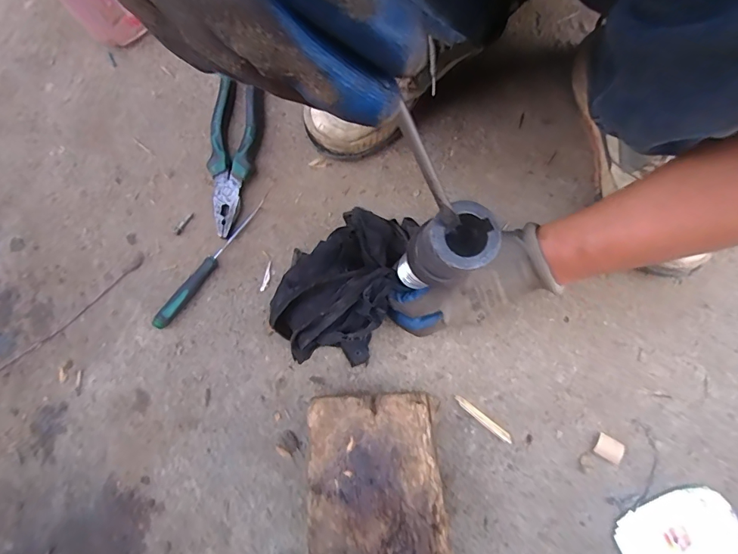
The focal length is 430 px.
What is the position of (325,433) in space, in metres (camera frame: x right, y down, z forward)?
(-0.037, 0.132, 0.361)

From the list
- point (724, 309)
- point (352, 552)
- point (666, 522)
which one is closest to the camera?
point (352, 552)

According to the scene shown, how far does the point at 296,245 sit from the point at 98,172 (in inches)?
9.50

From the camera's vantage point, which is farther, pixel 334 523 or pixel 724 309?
pixel 724 309

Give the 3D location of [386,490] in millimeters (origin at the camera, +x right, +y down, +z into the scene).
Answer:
(14, 175, 353)

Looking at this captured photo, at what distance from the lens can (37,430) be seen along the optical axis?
41.9cm

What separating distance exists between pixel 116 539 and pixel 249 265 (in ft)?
0.933

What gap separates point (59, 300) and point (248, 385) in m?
0.226

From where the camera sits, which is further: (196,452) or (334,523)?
(196,452)

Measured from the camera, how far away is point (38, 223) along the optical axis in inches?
18.39

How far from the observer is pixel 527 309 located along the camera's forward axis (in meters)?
0.457

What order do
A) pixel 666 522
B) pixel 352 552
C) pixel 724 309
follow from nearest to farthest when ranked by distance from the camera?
pixel 352 552, pixel 666 522, pixel 724 309

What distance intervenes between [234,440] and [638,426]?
0.395 m

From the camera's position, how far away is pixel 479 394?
431 mm

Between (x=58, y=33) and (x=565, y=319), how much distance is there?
67.3 centimetres

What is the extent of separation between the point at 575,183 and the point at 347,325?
31.5cm

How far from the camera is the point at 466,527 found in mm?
401

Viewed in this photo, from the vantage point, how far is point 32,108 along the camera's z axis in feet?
1.602

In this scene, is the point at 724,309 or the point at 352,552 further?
the point at 724,309

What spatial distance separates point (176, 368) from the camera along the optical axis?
1.419ft

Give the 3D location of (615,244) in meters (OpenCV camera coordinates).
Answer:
(0.193, -0.025, 0.340)

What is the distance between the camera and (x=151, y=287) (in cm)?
45.1

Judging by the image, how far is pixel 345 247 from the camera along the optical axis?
40.6 centimetres
